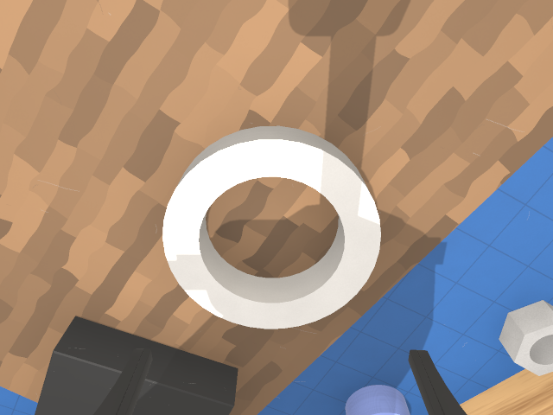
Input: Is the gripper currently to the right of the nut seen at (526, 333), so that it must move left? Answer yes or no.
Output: No
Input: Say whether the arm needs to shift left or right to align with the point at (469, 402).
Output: My answer: right.
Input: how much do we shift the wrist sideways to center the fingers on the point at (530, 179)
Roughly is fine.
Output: Looks like 5 inches right.
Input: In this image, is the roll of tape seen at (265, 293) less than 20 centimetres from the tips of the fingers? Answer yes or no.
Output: Yes
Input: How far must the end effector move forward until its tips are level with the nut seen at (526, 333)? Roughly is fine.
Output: Around 4 inches to go.
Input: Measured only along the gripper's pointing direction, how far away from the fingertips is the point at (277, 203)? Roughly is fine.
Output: 4 inches ahead.
